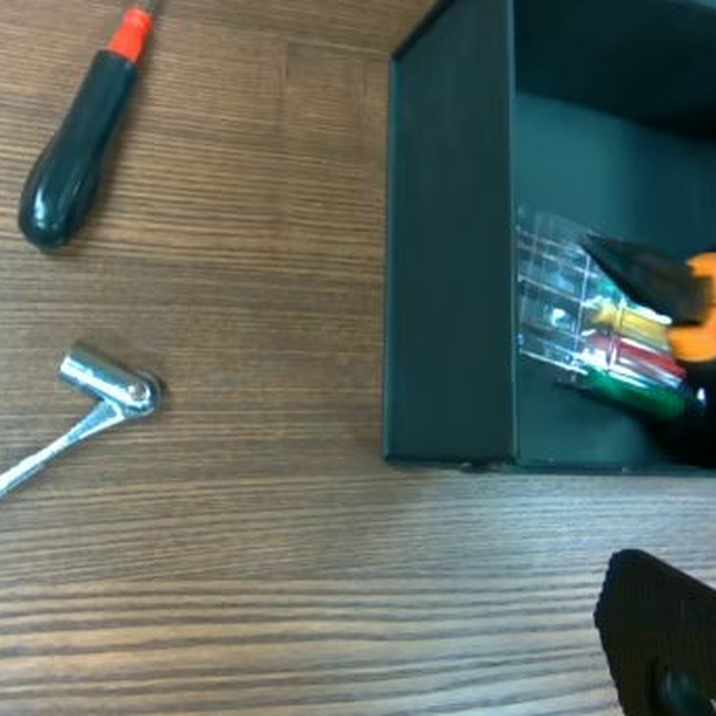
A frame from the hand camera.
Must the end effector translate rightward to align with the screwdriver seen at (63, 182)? no
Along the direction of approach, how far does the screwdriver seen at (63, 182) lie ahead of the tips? approx. 0.158 meters
